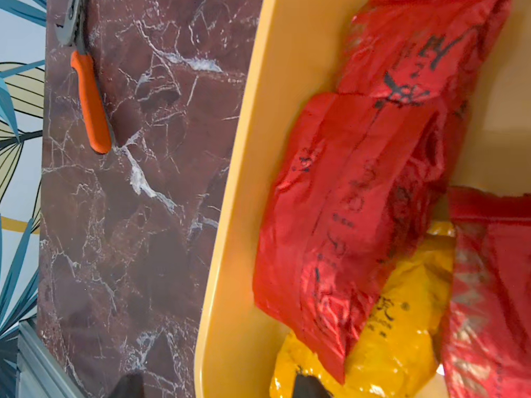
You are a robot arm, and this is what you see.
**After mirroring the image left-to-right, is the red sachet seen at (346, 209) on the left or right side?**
Left

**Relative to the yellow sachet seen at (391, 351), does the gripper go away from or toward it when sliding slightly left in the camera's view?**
Away from

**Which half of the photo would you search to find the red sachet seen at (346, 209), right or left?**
Right

